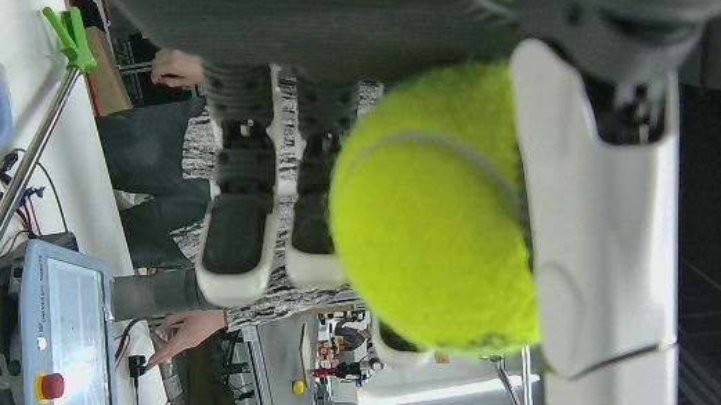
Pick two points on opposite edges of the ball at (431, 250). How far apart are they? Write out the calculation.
Actual size: about 4.7 cm
Edge pixels: (412, 80), (442, 348)
Size in pixels = sqrt((442 - 412)^2 + (348 - 80)^2) = 270 px
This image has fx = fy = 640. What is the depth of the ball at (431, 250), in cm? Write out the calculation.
Distance = focal length * actual size / size in pixels = 640 * 4.7 / 270 = 11.1 cm
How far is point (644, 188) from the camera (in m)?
0.07
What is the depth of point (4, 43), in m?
0.85
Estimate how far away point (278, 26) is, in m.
0.09
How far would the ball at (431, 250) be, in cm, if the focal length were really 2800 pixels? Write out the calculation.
Distance = focal length * actual size / size in pixels = 2800 * 4.7 / 270 = 48.7 cm
